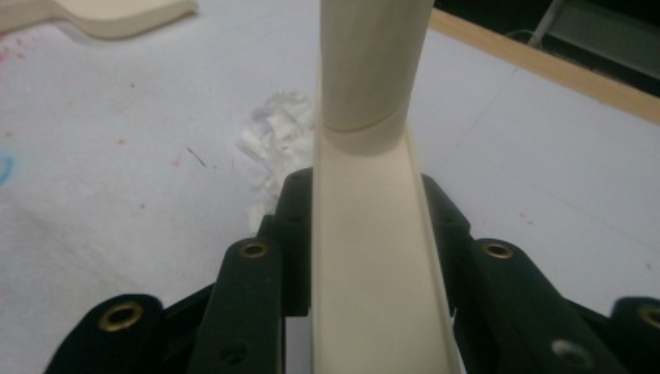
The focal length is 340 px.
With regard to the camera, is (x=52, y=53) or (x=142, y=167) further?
(x=52, y=53)

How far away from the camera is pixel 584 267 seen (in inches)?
7.87

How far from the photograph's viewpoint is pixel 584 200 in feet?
0.765

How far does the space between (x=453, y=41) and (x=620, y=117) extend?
167 millimetres

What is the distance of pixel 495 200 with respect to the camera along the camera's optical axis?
22.6cm

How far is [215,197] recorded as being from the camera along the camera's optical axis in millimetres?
207

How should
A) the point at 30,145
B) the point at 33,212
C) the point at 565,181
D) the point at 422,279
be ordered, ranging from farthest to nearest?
1. the point at 565,181
2. the point at 30,145
3. the point at 33,212
4. the point at 422,279

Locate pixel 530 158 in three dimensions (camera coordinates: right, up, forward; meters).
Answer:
(0.152, 0.022, 0.255)

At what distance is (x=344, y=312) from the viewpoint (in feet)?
0.224

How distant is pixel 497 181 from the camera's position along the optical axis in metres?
0.237

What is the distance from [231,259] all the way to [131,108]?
9.10 inches

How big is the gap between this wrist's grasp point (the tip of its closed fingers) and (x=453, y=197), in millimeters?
134

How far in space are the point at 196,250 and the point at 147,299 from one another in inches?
5.06

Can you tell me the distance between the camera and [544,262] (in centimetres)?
19.9

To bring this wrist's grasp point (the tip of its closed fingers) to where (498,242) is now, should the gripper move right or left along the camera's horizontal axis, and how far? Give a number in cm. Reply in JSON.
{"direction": "right", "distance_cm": 2.9}

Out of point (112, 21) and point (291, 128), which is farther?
point (112, 21)

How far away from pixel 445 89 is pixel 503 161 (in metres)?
0.088

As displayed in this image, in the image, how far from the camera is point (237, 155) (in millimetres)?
229

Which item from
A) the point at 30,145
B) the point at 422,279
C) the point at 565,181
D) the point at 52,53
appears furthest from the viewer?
the point at 52,53

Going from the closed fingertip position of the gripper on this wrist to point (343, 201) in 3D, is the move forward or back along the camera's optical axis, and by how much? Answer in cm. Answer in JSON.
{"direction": "back", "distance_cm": 2.7}

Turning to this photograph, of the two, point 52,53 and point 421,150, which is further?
point 52,53

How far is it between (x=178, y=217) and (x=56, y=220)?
65 mm

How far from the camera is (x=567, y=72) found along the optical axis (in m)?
0.374

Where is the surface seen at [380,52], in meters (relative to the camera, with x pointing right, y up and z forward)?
(0.012, 0.031, 0.078)

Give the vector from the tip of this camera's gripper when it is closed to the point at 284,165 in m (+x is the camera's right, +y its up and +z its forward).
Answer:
(-0.039, 0.020, 0.114)

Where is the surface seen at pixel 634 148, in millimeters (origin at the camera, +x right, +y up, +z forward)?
(248, 31, 273)

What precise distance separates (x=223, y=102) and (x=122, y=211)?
0.365 ft
